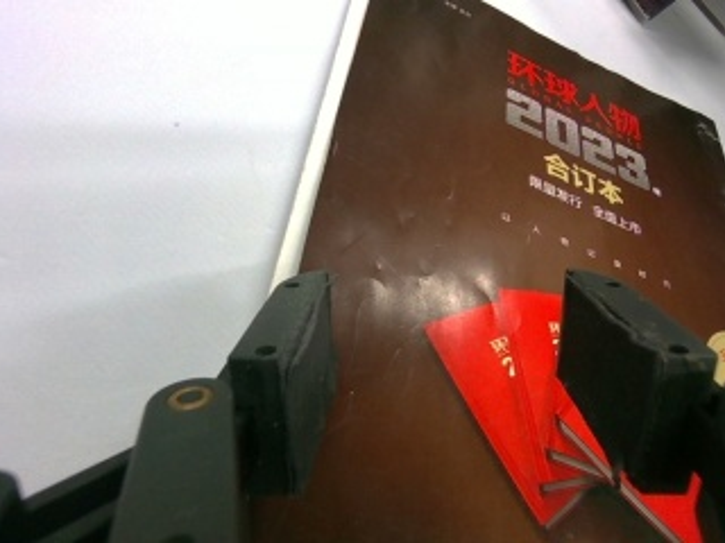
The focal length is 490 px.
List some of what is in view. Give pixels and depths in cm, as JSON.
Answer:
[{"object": "cover", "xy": [517, 227], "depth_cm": 17.1}]

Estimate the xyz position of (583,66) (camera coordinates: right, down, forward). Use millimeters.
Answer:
(113, -105, 242)

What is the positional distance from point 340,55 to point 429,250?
0.284 feet

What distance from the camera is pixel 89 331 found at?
116 mm

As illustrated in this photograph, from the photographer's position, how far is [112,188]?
0.436ft

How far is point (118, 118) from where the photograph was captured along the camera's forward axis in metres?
0.143

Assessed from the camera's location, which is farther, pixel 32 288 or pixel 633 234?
pixel 633 234

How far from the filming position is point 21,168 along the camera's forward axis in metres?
0.127

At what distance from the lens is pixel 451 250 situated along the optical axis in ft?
0.513

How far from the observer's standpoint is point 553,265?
0.555ft

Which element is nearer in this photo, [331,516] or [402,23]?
[331,516]

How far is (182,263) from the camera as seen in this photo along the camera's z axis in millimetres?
130

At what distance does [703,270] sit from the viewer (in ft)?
0.657

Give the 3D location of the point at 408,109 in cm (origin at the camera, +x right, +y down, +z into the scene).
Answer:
(1.7, -5.9, 17.9)

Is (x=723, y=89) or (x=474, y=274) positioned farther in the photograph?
(x=723, y=89)

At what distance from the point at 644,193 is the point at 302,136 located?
0.154 meters

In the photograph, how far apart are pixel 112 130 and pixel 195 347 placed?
0.218 ft
